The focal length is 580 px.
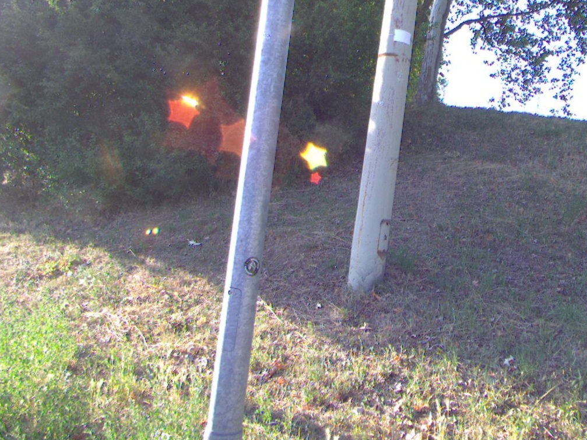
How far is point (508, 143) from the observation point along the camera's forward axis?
1081 centimetres

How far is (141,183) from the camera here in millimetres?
9043

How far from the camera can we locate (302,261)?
6.48 meters

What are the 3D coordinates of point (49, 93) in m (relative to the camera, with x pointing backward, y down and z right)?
(-9.16, -1.76, -3.45)

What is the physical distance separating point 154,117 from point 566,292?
6.66 meters

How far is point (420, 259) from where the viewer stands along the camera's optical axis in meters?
6.23

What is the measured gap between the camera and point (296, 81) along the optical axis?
9.98 metres

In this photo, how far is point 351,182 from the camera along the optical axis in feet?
31.7

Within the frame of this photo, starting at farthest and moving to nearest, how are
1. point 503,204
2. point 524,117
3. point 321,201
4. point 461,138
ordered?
point 524,117 > point 461,138 > point 321,201 > point 503,204

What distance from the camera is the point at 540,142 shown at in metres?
10.4

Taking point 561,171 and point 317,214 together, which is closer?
point 317,214

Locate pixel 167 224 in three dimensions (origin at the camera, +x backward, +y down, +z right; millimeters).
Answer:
(-8389, 61, -1685)

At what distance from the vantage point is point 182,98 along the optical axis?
9.63 meters

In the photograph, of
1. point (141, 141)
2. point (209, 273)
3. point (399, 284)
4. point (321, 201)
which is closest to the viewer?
point (399, 284)

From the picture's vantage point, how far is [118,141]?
9835 millimetres

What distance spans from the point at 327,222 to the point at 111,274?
2612 millimetres

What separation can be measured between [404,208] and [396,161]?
241cm

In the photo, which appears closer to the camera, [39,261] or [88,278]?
[88,278]

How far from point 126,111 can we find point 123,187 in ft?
4.92

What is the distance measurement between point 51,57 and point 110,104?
1.04m

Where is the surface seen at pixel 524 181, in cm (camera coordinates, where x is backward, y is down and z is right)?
(-864, -59, 364)

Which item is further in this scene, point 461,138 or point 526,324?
point 461,138

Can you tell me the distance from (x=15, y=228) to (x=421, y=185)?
6.24 m
